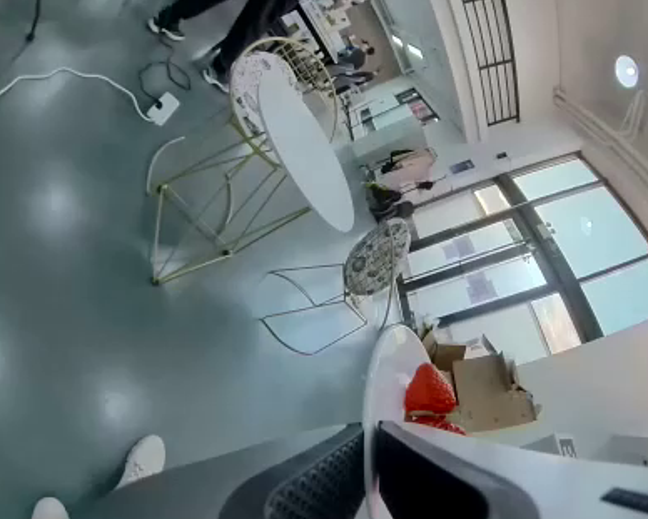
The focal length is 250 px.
What's farther from the viewpoint: point (553, 182) or point (271, 387)? point (553, 182)
Tell me which of point (515, 317) and point (495, 381) sits nearer to the lens. point (495, 381)
Is point (430, 112) less than 400 centimeters away from where the picture was taken? Answer yes or no. no
Camera-to-point (379, 157) range (centimetres)? ~500 centimeters
Check: point (476, 341) nearer than 100 centimeters to camera? Answer yes or no. no
How long would a straight line from point (495, 381) to point (553, 182) be (centimetres)? ~413 centimeters
I need the actual distance from point (476, 341) to point (430, 112), not the on-screen one. In centimetres, please. ~514 centimeters
